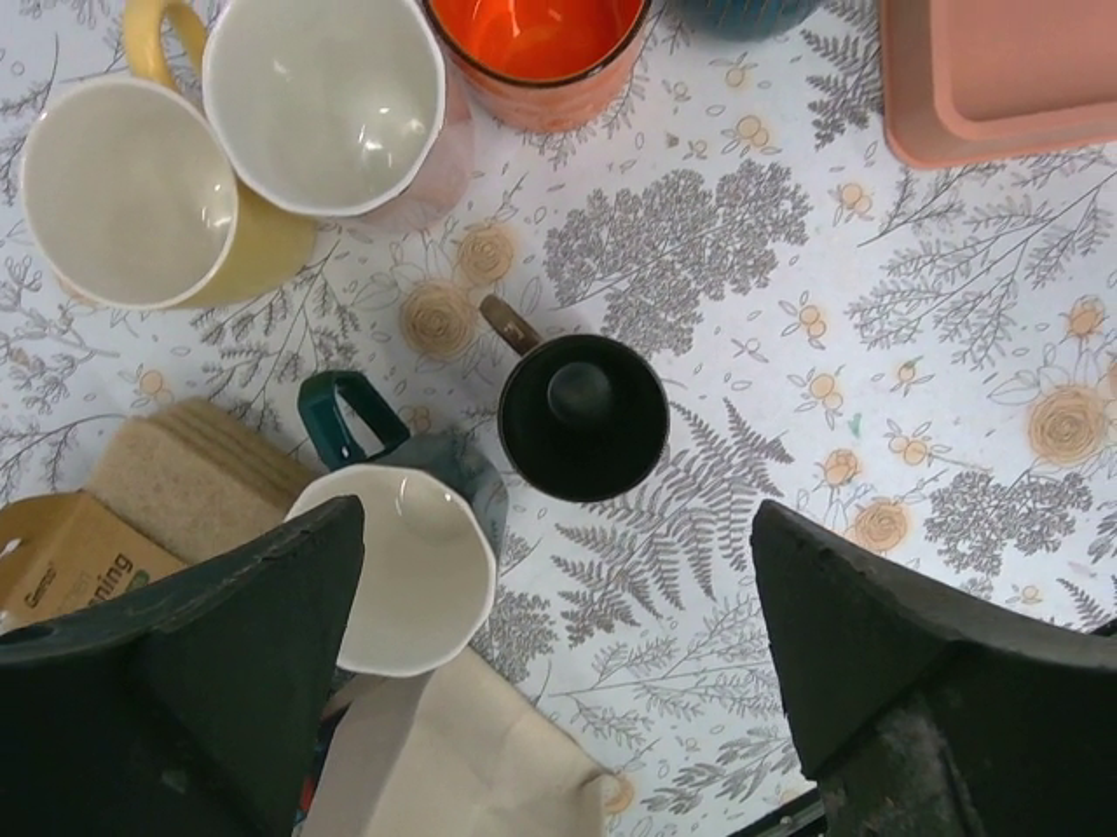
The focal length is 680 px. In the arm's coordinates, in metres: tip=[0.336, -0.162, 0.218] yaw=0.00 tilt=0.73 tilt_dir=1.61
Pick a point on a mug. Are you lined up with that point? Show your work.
Mug: pixel (583, 417)
Where the gripper would land, going straight down: (567, 410)
Gap right in the image: about 0.008 m
Gap up in the image: about -0.003 m
Image right, in the arm's axes = (cos(yaw), sin(yaw)) = (cos(0.00), sin(0.00)) = (1.000, 0.000)
Image up, in the arm's axes = (-sin(yaw), cos(yaw)) = (0.000, 1.000)
Move = gap right * image right + gap up * image up = 0.008 * (1.000, 0.000) + (-0.003) * (0.000, 1.000) = (0.008, -0.003) m
New position = tip + move = (0.336, -0.162) + (0.008, -0.003) = (0.344, -0.165) m
Distance to move = sqrt(0.008^2 + (-0.003)^2) = 0.009 m
Lined up (within 0.02 m)? 0.009 < 0.02, so yes
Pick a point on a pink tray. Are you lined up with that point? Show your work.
Pink tray: pixel (990, 79)
Where the gripper would land, going straight down: (567, 410)
Gap right in the image: about 0.188 m
Gap up in the image: about 0.156 m
Image right, in the arm's axes = (cos(yaw), sin(yaw)) = (cos(0.00), sin(0.00)) = (1.000, 0.000)
Image up, in the arm's axes = (-sin(yaw), cos(yaw)) = (0.000, 1.000)
Move = gap right * image right + gap up * image up = 0.188 * (1.000, 0.000) + 0.156 * (0.000, 1.000) = (0.188, 0.156) m
New position = tip + move = (0.336, -0.162) + (0.188, 0.156) = (0.524, -0.006) m
Distance to move = sqrt(0.188^2 + 0.156^2) = 0.244 m
Lined up (within 0.02 m)? 0.244 >= 0.02, so no
